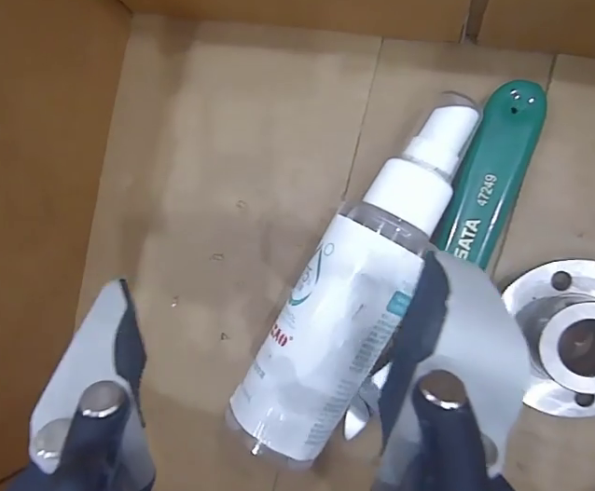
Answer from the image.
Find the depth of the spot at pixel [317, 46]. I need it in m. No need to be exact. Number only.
0.19
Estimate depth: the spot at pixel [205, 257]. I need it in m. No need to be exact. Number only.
0.20
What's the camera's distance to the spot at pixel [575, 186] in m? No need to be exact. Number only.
0.16
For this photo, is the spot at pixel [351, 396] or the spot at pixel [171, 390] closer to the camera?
spot at pixel [351, 396]
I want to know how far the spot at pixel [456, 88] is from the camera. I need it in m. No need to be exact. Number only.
0.17
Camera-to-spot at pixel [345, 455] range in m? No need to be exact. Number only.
0.18
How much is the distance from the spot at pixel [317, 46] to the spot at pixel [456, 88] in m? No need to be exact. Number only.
0.06
